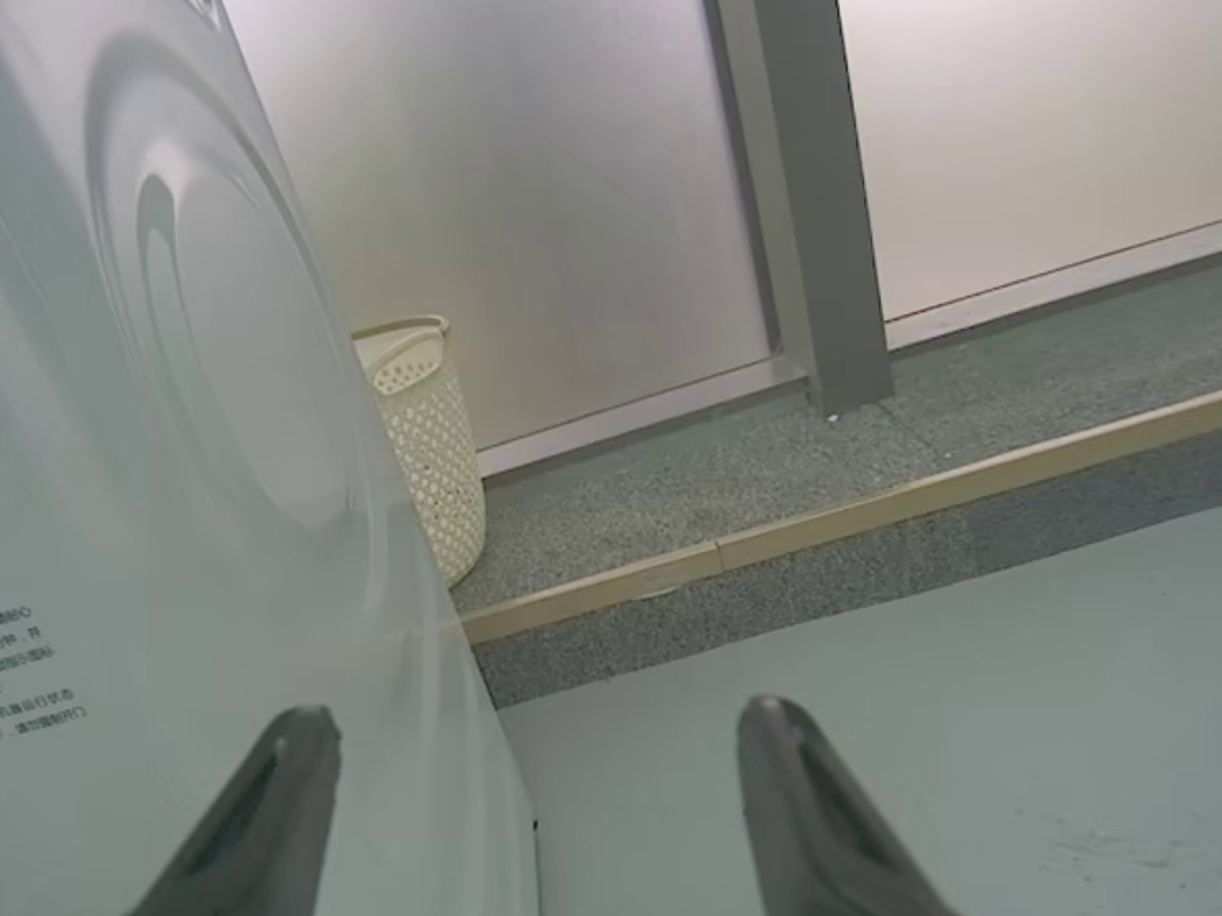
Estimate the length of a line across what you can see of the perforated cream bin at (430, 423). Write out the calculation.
Real size ≈ 26.5 cm
Endpoints: (397, 321), (476, 559)
Apparent size = √((476 − 397)² + (559 − 321)²) = 251 px
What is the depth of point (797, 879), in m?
0.094
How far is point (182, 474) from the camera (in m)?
0.352
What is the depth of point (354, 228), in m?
1.232
